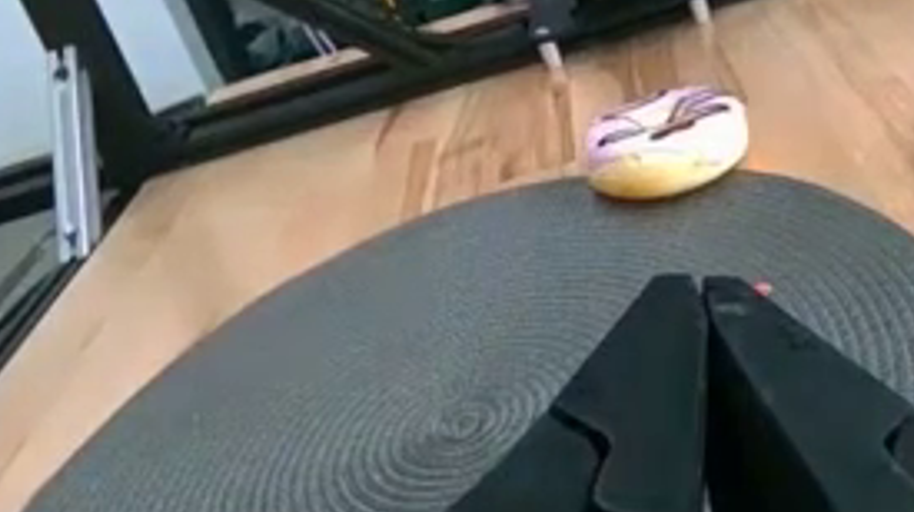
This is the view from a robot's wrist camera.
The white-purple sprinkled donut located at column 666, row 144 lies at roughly 494 mm from the camera.
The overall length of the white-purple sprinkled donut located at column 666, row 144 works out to 79 mm.
